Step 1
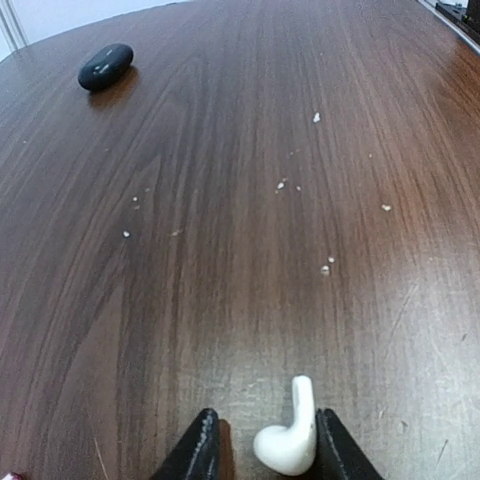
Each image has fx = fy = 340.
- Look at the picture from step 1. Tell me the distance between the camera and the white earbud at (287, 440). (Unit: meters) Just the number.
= 0.086
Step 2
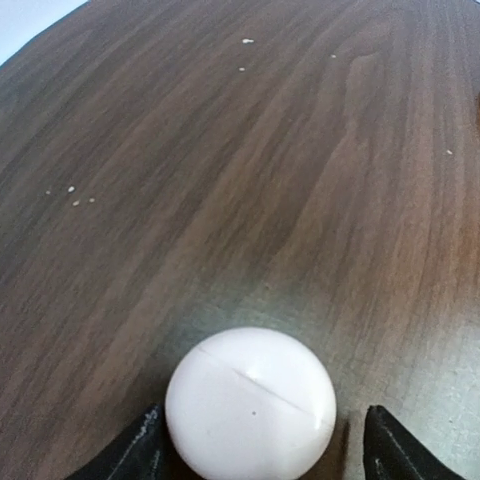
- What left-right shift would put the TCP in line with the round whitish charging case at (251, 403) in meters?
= left: 0.004
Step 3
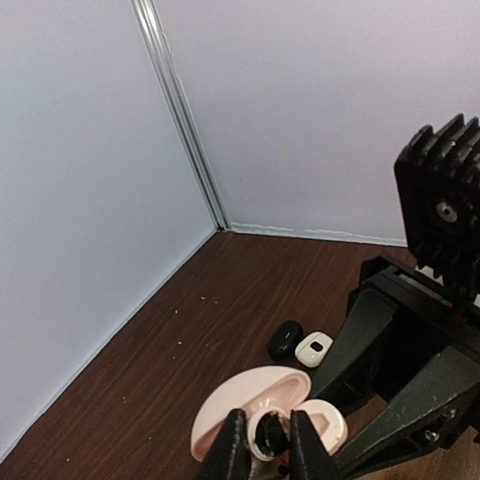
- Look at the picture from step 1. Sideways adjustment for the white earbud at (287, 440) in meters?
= right: 0.006
